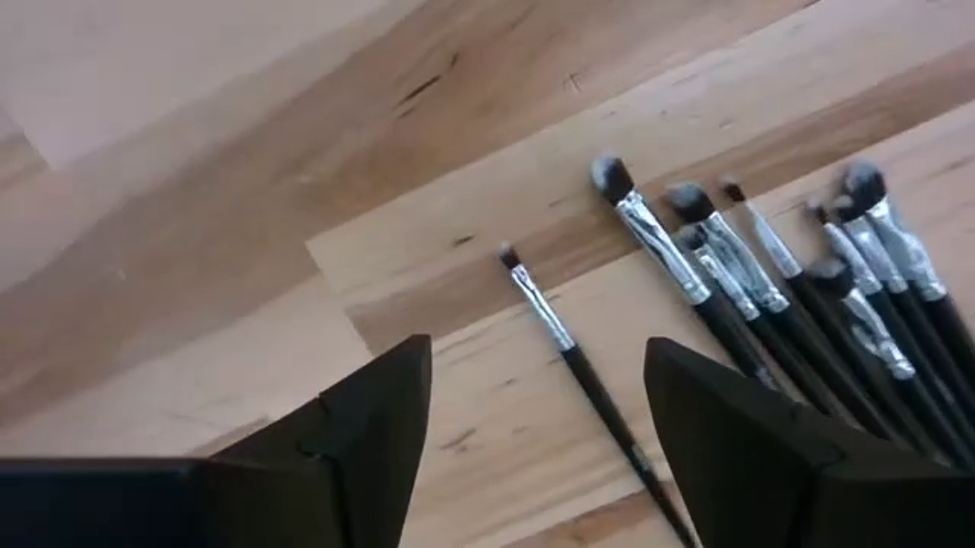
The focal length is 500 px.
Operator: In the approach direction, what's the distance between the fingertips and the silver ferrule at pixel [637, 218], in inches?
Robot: That'd be 1.8 in.
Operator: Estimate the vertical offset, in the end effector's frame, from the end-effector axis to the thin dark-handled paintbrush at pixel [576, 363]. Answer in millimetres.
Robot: Go 25 mm down.
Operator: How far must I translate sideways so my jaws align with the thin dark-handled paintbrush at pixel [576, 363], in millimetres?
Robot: About 18 mm to the right.
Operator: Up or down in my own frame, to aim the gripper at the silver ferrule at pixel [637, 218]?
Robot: It's up.
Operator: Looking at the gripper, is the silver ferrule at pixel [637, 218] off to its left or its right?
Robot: Should be right.
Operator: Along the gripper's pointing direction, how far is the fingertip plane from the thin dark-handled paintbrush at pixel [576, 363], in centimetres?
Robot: Looks like 4.5 cm.
